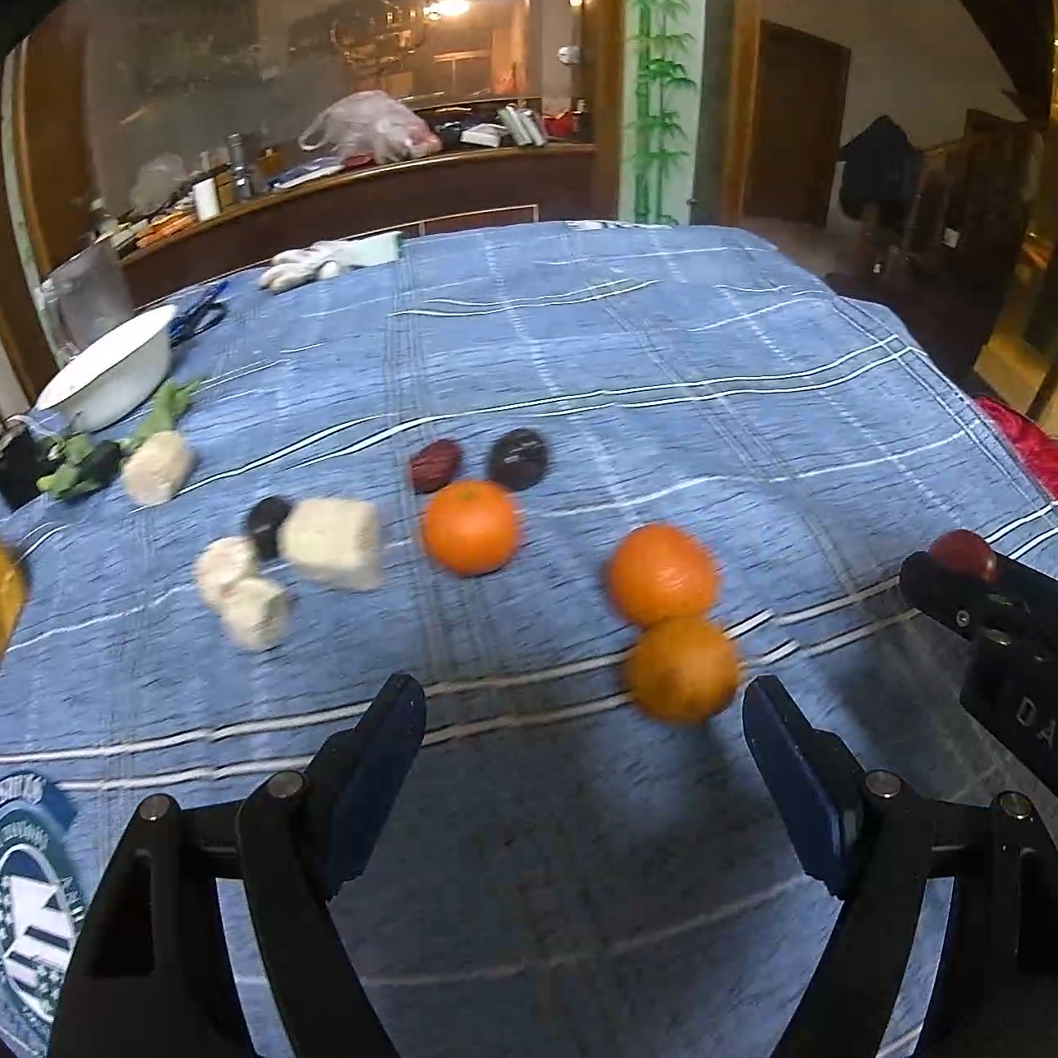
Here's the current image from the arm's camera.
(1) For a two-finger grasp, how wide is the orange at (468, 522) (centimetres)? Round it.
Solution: 3 centimetres
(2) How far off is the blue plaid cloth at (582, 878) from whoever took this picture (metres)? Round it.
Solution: 0.11 metres
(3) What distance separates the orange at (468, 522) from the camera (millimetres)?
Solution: 168 millimetres
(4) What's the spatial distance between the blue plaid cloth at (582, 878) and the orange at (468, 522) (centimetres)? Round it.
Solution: 12 centimetres
